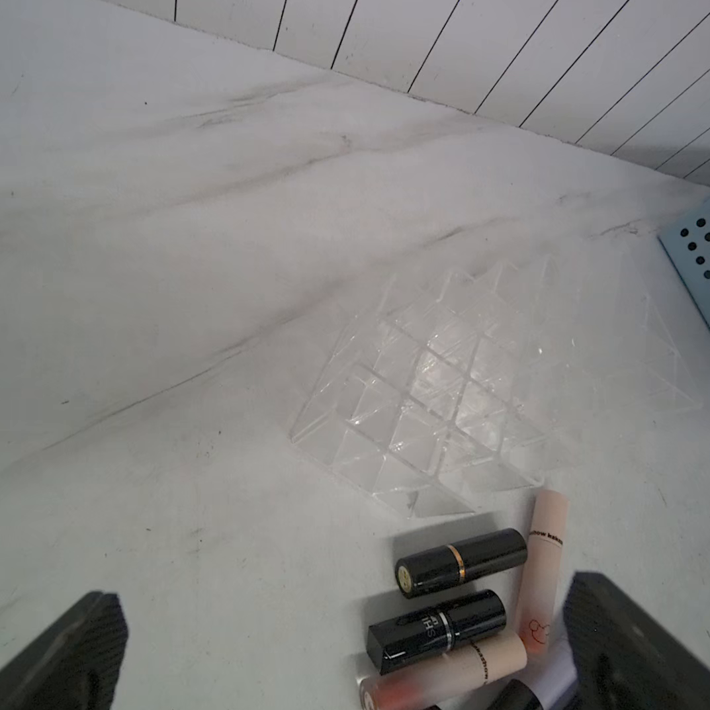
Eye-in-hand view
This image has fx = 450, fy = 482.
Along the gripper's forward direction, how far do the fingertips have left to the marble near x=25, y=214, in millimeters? Approx. 177 millimeters.
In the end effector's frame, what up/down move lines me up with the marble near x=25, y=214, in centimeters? The up/down move of the end effector in its own frame that lines it up with the marble near x=25, y=214 is 4.3 centimeters up.
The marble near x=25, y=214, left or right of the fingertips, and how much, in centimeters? For the marble near x=25, y=214: 15.4 centimeters to the left.
